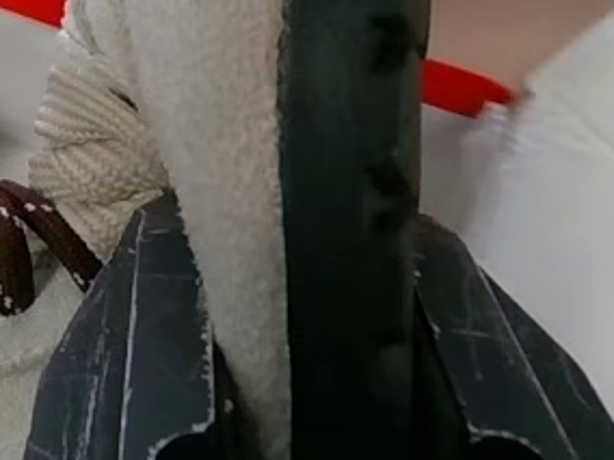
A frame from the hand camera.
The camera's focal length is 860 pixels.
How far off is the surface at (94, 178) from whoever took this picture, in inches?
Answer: Roughly 4.2in.
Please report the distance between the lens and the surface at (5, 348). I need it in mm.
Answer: Roughly 106mm.
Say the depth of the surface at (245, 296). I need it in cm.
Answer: Roughly 6.4cm.
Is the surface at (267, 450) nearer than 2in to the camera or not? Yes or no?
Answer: No.
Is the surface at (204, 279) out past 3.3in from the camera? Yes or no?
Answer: No.
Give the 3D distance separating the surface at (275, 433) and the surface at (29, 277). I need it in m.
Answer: Roughly 0.055m.
